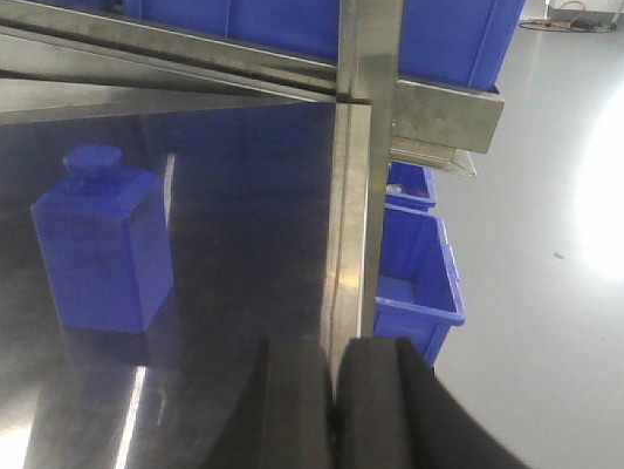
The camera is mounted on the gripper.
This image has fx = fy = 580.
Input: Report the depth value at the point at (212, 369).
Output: 28.5 cm
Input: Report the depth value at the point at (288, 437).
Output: 8.4 cm
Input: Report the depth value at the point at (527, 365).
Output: 145.5 cm
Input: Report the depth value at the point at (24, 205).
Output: 41.6 cm
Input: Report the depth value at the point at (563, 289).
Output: 172.2 cm
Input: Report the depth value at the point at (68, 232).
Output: 28.1 cm
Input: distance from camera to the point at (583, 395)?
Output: 137.1 cm
